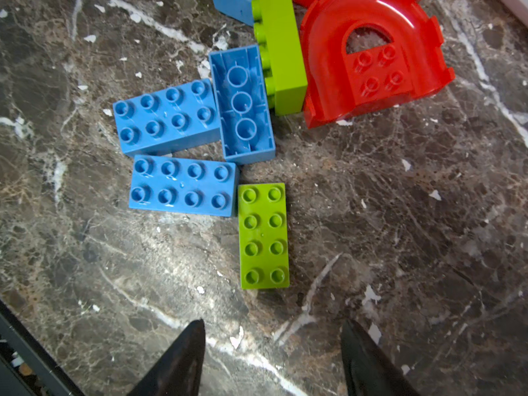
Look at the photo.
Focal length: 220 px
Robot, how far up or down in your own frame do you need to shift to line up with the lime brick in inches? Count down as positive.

-0.2

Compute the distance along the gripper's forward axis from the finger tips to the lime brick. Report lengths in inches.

2.3

